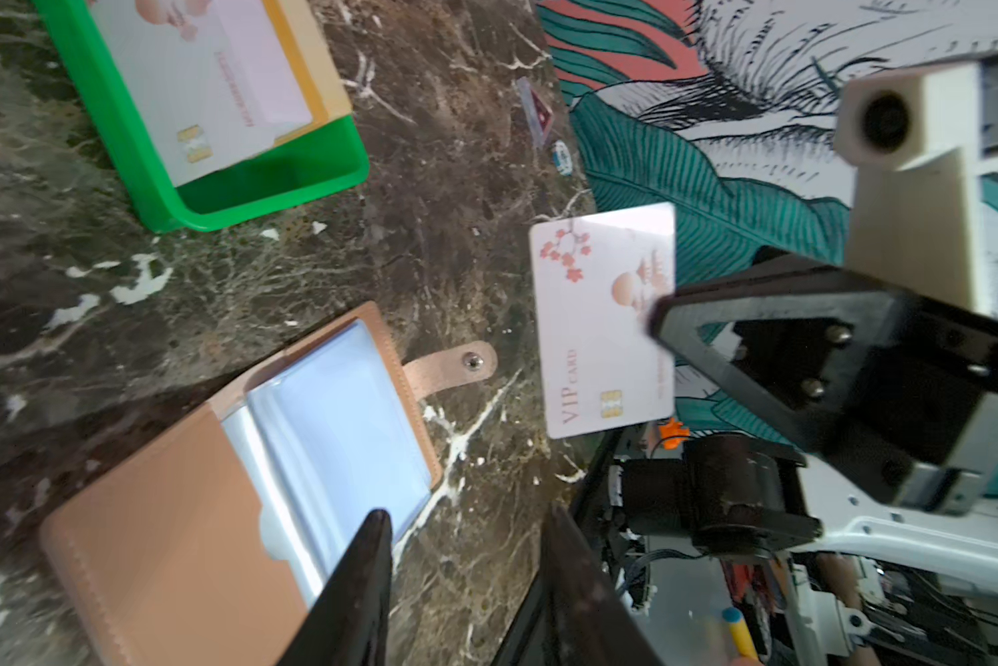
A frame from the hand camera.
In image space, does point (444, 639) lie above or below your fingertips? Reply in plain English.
In the camera image, point (444, 639) is below the fingertips.
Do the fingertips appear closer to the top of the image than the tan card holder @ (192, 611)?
Yes.
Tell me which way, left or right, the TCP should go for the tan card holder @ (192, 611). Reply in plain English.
To bring the tool in line with the tan card holder, nudge it left.
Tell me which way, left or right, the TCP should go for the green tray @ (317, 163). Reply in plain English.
To bring the tool in line with the green tray, nudge it left.
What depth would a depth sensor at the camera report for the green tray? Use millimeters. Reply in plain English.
The distance between the lens and the green tray is 222 mm.
